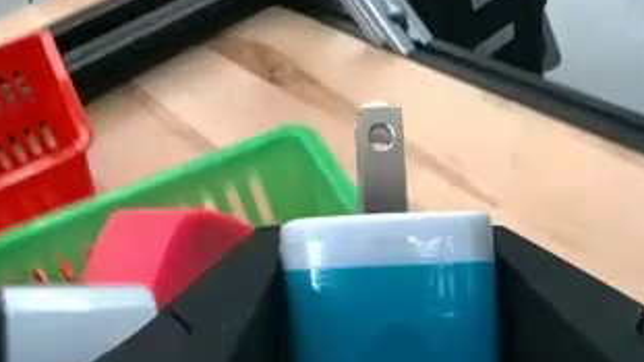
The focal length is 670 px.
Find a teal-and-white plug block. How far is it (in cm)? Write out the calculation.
Position in the image: (392, 336)
Endpoints: (287, 309), (493, 295)
Span in the image = sqrt((493 - 287)^2 + (309 - 295)^2) = 206 px
True span: about 2.7 cm
Distance from the camera = focal length * true span / span in the image = 670 * 2.7 / 206 = 8.8 cm
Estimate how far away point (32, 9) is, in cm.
46.1
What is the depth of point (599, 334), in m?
0.07
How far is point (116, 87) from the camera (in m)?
0.34
